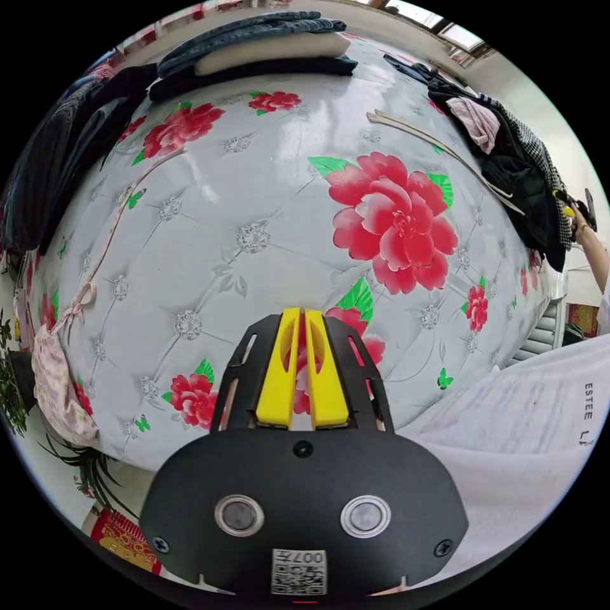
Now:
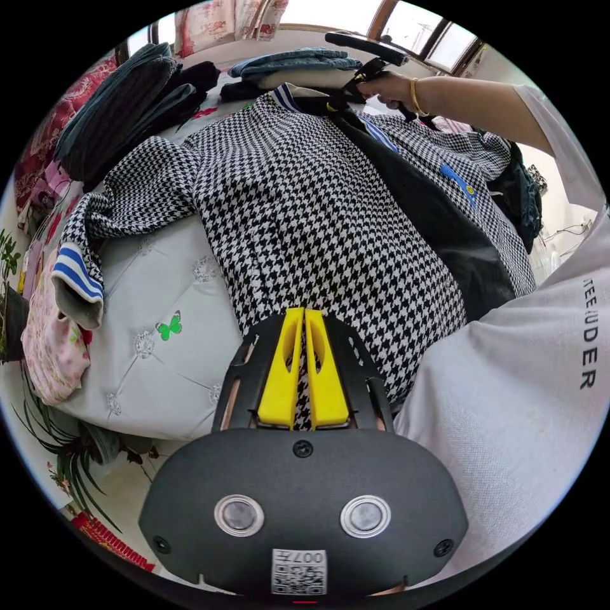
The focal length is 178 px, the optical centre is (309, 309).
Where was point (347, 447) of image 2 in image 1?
on the gripper
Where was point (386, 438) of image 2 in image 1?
on the gripper
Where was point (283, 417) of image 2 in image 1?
on the gripper
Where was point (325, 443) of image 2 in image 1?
on the gripper
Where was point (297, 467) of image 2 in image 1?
on the gripper
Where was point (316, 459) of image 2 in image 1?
on the gripper
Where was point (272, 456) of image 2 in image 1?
on the gripper
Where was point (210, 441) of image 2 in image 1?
on the gripper
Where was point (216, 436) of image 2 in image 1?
on the gripper
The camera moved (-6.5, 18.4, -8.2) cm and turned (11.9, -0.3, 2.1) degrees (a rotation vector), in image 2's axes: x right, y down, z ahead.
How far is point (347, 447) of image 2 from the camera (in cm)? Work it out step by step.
Match in image 1: it moves with the camera, so can't triangulate
Depth by eye ≈ 4.6 cm
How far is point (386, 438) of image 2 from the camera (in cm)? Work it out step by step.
Match in image 1: it moves with the camera, so can't triangulate
Depth by eye ≈ 4.8 cm
